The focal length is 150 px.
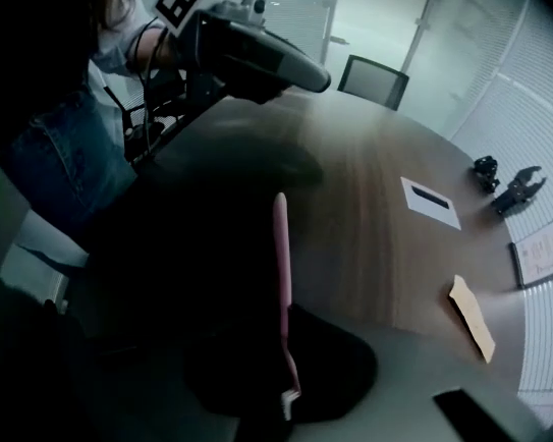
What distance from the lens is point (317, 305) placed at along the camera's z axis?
0.154 m

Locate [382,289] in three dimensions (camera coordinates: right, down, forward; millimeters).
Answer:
(134, 86, 159)

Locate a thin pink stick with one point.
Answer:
(280, 249)

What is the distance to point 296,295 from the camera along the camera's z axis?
15.8 cm

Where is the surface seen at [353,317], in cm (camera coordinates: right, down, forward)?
(8.8, 11.0, 14.5)

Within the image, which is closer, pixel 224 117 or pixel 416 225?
pixel 416 225

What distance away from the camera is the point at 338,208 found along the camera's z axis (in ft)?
0.720

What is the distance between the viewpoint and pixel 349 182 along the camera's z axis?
0.247 m

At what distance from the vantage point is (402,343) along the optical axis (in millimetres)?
122

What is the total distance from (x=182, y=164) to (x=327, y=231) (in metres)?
0.287

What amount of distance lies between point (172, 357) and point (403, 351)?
27.8cm

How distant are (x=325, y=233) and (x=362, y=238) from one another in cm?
5.4

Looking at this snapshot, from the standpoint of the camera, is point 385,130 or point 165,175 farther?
point 385,130

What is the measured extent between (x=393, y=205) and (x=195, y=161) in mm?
370

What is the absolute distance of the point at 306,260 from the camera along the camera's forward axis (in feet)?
0.591

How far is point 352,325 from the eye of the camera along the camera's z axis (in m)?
0.140

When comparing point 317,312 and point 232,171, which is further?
point 232,171

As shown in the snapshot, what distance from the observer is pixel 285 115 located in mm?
365
